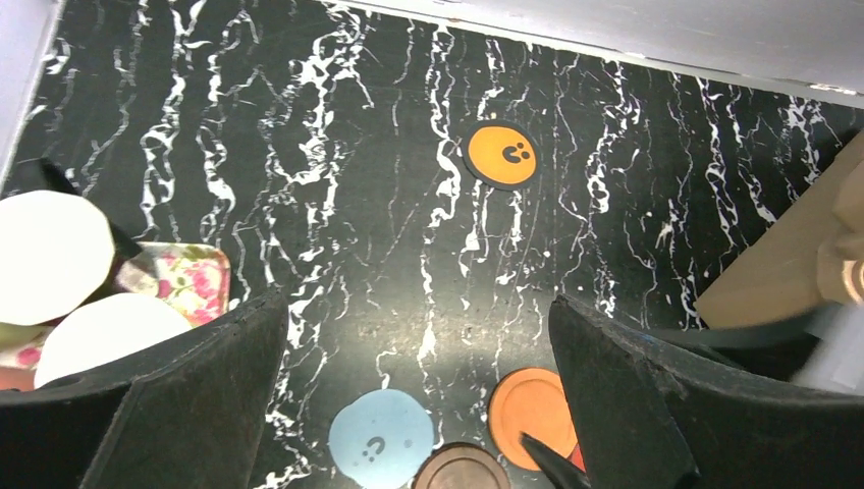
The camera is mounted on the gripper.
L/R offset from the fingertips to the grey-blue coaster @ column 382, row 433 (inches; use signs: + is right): -1.3
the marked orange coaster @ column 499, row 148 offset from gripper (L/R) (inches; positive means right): 3.3
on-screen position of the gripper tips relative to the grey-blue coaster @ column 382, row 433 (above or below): above
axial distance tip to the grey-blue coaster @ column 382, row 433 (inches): 1.5
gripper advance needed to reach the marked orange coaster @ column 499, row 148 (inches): 12.0
